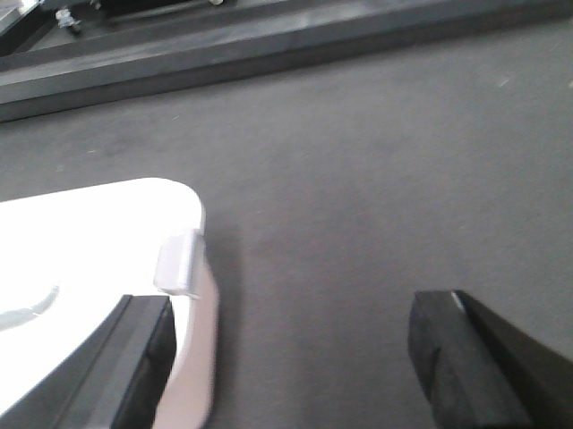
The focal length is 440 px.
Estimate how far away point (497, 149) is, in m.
0.59
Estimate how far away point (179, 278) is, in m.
0.33
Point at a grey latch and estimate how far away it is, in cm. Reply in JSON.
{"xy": [182, 252], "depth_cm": 34.5}
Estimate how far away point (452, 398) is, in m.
0.09
